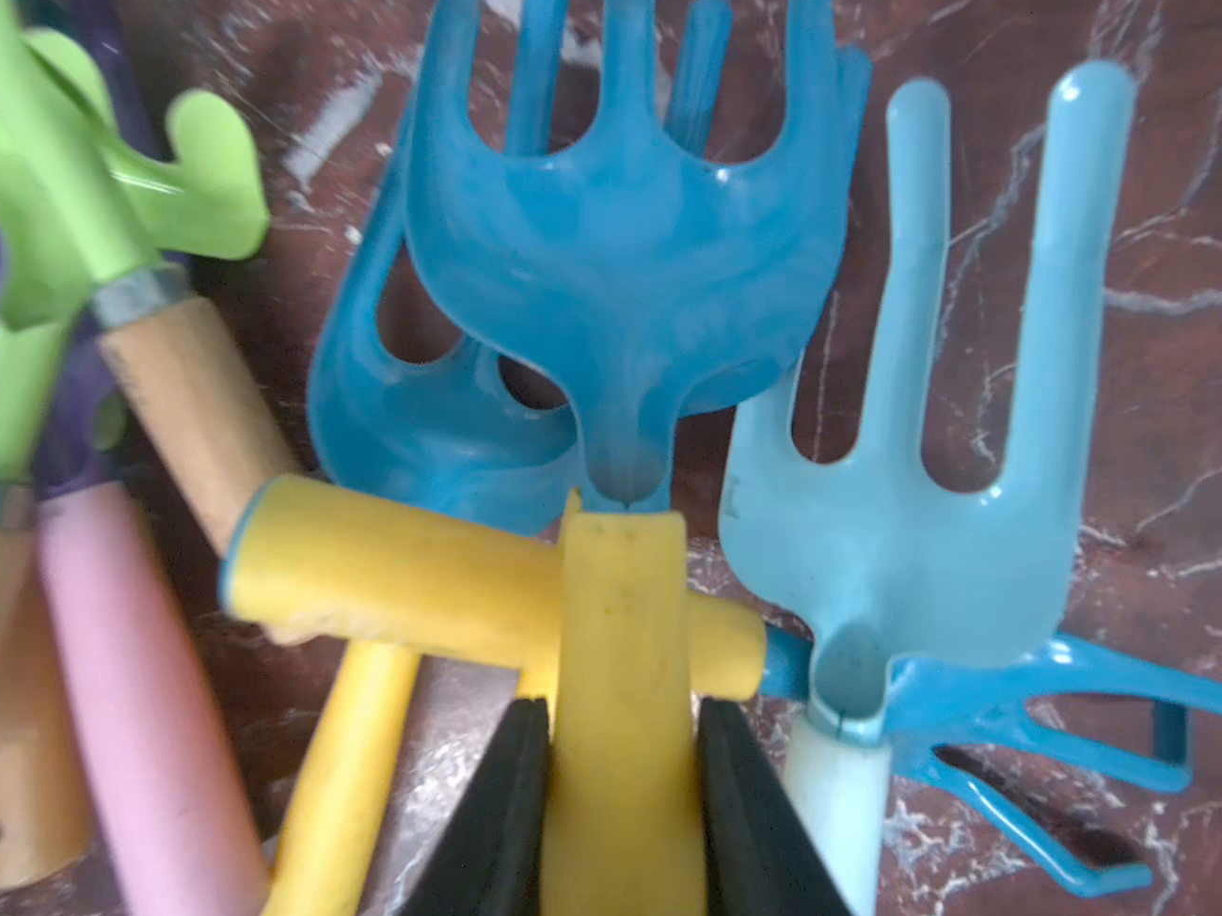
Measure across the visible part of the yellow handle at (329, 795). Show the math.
Real size ≈ 2.2 cm
Opposite edges: (295, 785), (384, 812)
Size in the image = √((384 - 295)² + (812 - 785)²) = 93 px
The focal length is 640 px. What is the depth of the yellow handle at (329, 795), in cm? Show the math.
Depth = focal length · real size / size in the image = 640 · 2.2 / 93 = 15.1 cm
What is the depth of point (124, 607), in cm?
14.5
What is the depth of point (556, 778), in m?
0.07
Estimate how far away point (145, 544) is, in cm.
15.2
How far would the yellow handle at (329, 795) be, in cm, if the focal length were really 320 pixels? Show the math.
Depth = focal length · real size / size in the image = 320 · 2.2 / 93 = 7.6 cm
